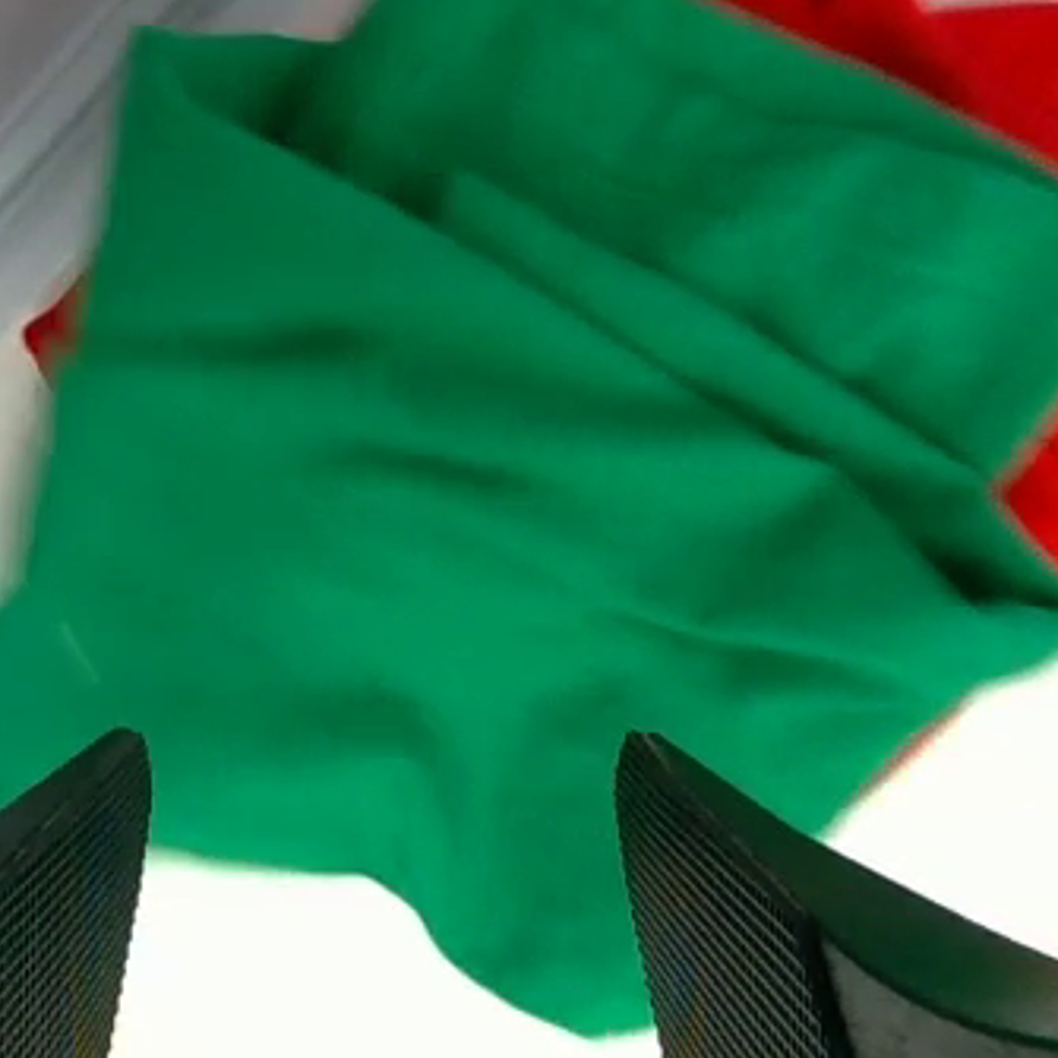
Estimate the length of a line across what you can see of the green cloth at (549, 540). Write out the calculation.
Real size ≈ 19.1 cm
Edge pixels: (429, 925), (714, 12)
Size in pixels = √((714 − 429)² + (925 − 12)²) = 956 px
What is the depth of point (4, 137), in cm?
26.7
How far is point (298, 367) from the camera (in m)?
0.225
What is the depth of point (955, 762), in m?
0.351
